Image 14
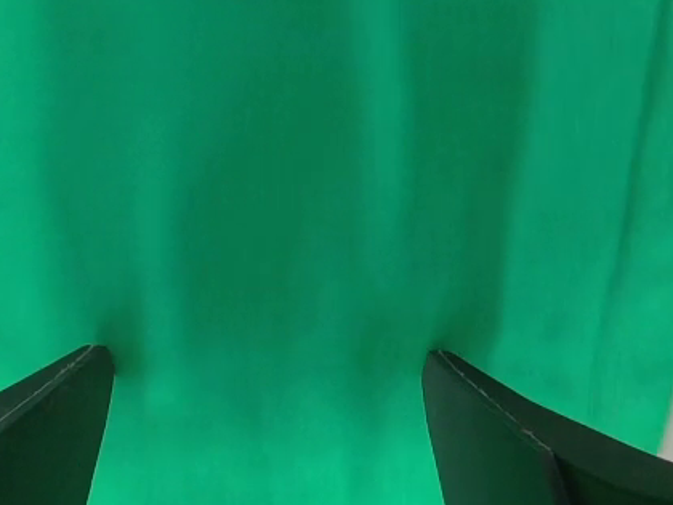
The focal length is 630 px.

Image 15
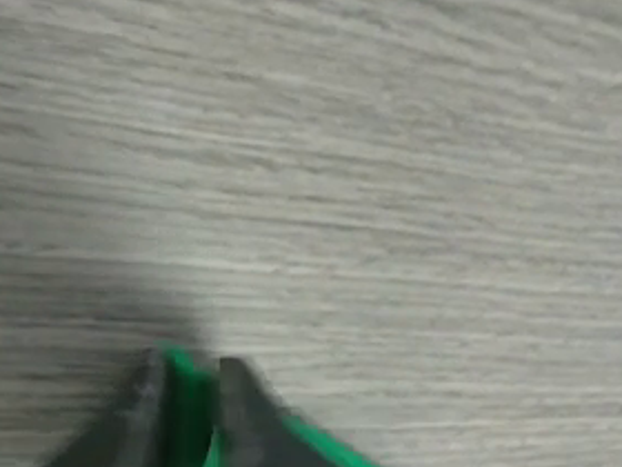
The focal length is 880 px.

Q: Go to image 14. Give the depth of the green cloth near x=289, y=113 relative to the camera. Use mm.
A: 135
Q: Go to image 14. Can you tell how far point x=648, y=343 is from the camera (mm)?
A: 155
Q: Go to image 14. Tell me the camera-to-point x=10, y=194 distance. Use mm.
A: 145
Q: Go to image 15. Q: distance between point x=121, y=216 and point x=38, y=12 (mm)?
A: 35
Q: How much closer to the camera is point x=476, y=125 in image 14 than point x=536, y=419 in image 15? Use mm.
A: 66
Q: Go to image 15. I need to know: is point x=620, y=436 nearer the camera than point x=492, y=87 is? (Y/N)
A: N
